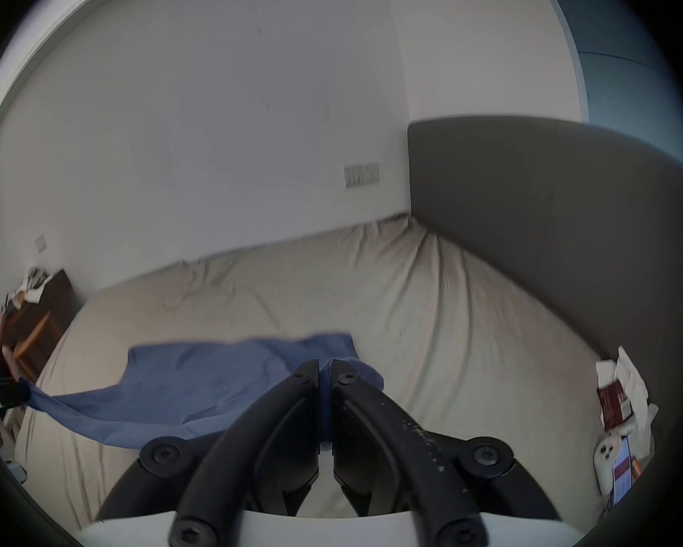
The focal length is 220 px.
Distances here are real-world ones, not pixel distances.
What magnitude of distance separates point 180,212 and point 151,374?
743 millimetres

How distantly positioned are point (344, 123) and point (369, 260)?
0.631 m

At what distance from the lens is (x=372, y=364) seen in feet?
1.419

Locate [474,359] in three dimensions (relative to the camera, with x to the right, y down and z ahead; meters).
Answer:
(0.279, 0.181, 0.395)

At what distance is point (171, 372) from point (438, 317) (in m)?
0.679

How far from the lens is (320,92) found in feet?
2.476

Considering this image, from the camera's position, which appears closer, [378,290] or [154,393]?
[154,393]

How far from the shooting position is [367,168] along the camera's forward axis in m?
0.983

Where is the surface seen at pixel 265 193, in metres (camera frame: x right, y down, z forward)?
(-0.336, -0.355, 0.918)

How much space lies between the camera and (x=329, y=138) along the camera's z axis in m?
0.872

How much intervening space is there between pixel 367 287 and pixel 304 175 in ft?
1.967

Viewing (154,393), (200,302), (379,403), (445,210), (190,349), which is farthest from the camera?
(445,210)

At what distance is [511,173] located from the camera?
1.530ft

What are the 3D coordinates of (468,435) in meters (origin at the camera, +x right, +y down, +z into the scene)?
(0.215, 0.271, 0.269)

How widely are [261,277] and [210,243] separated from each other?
1.371ft

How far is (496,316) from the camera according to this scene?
1.571 feet

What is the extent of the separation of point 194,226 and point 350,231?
2.454ft

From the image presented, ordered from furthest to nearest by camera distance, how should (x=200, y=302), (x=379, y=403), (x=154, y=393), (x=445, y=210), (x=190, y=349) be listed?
1. (x=445, y=210)
2. (x=200, y=302)
3. (x=190, y=349)
4. (x=154, y=393)
5. (x=379, y=403)

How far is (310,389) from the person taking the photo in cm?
8.0

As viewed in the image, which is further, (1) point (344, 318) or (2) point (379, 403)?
(1) point (344, 318)

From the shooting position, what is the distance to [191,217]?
86.0 cm

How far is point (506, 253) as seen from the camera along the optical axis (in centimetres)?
57.0

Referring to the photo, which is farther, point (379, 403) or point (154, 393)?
point (154, 393)
